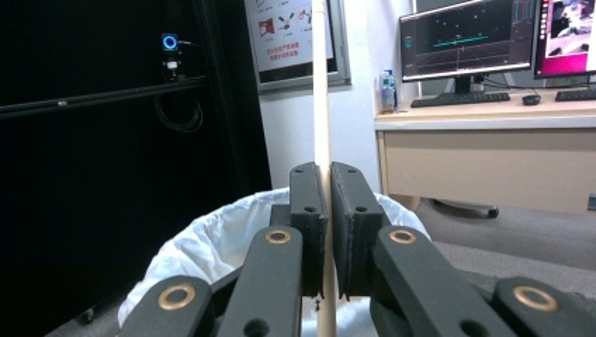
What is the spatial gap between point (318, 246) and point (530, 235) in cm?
197.3

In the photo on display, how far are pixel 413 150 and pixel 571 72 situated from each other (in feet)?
2.401

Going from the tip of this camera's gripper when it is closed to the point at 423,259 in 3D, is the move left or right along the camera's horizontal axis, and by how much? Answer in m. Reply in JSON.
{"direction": "right", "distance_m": 0.017}

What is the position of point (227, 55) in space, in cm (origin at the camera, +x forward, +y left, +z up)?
(167.6, 38.3, 62.8)

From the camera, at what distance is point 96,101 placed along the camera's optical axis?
123.6 cm

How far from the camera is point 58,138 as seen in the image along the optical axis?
1.185 metres

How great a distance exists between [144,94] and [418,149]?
129.8 centimetres

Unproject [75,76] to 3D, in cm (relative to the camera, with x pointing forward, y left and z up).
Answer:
(120.1, 87.8, 36.9)

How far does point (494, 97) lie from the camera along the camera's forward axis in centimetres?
142.9

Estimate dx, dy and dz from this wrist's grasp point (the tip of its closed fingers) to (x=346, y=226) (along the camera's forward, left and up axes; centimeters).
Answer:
(-3.4, -0.4, -0.7)

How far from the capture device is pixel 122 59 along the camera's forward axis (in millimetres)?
1336

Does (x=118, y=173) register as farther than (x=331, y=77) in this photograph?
No

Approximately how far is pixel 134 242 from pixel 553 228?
2173 millimetres

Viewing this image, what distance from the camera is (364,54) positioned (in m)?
1.429

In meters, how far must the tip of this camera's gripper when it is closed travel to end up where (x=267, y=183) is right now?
1.816

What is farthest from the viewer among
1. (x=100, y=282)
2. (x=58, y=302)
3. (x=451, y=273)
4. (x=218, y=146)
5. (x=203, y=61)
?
(x=218, y=146)

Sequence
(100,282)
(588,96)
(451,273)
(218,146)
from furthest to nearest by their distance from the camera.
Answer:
(218,146), (100,282), (588,96), (451,273)

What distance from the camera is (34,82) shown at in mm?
1105

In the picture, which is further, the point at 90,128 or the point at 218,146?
the point at 218,146

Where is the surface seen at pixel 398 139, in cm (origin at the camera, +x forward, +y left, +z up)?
(148.6, -49.7, 14.5)

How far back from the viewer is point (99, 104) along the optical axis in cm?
127.9

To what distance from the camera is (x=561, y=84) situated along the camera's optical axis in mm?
1435

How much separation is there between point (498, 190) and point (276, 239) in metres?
1.508

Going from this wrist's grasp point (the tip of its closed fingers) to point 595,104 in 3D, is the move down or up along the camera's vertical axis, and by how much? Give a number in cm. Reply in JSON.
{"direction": "up", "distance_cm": 24.3}

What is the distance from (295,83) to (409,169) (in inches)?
29.58

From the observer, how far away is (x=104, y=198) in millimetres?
1348

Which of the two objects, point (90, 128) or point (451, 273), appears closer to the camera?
point (451, 273)
